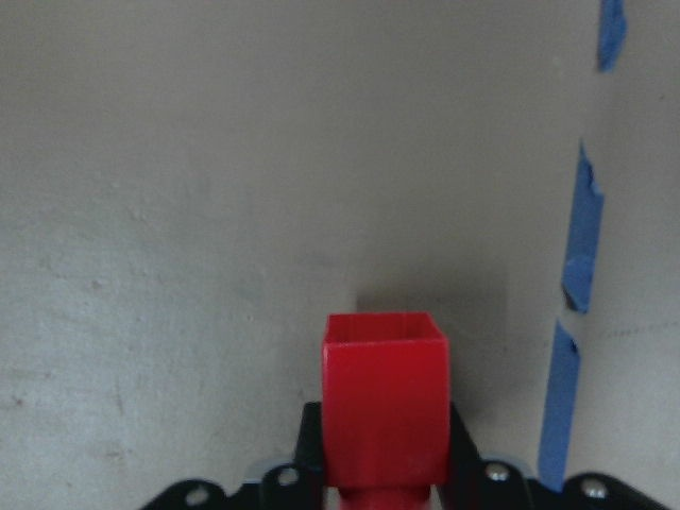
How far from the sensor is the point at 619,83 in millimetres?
156

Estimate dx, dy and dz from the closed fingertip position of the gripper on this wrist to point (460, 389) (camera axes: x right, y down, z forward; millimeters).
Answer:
(28, -12, 6)

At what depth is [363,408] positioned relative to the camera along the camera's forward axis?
12.0cm

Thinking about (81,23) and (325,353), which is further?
(81,23)

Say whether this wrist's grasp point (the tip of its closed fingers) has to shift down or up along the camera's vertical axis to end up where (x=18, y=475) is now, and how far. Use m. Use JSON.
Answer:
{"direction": "down", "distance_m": 0.019}

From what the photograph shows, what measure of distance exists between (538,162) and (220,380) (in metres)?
0.127

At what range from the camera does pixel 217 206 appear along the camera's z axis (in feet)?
0.527

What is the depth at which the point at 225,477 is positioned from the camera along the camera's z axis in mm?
170

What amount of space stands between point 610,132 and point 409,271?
78 mm

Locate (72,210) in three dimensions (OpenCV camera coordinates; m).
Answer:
(-0.088, -0.014, 0.161)

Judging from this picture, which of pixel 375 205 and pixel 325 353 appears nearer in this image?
pixel 325 353

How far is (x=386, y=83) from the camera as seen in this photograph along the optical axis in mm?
157

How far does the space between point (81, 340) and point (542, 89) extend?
171mm

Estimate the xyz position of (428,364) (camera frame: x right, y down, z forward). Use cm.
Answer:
(2.1, 2.7, 12.1)

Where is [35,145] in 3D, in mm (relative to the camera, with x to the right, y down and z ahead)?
(-99, -35, 159)

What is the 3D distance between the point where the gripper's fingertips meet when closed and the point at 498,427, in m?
0.042

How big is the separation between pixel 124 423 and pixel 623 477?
0.565ft

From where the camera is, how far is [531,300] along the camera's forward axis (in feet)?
0.536

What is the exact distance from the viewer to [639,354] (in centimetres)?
16.5

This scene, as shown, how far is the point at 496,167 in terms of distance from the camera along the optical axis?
15.9 centimetres

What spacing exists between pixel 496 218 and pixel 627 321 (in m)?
0.056

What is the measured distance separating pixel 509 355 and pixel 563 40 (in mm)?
102

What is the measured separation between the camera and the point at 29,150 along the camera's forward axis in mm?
159

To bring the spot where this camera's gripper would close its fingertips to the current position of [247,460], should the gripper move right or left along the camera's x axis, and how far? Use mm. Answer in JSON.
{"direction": "left", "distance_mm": 44}

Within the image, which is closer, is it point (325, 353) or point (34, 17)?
point (325, 353)
